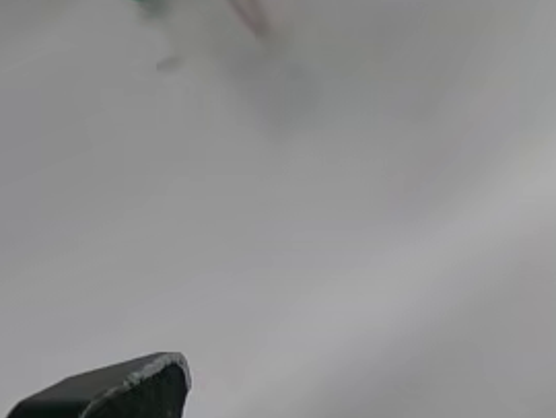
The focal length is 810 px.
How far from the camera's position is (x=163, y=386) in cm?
9.2

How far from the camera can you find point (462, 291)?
168mm

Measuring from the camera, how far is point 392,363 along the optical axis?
0.164 m

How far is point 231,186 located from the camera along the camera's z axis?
0.590 ft

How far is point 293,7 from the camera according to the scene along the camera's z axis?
0.193 meters

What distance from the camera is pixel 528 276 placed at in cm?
16.8

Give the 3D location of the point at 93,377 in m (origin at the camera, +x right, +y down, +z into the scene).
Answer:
(-0.020, 0.019, 0.091)

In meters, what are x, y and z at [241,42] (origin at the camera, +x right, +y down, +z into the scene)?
(-0.007, -0.037, 0.190)

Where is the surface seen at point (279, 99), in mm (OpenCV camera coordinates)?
(1, -24, 186)

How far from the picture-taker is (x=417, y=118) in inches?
7.20

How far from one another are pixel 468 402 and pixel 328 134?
6.7cm

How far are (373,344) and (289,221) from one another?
0.033m

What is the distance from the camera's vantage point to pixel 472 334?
0.538 ft

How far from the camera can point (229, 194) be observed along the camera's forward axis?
0.179 meters
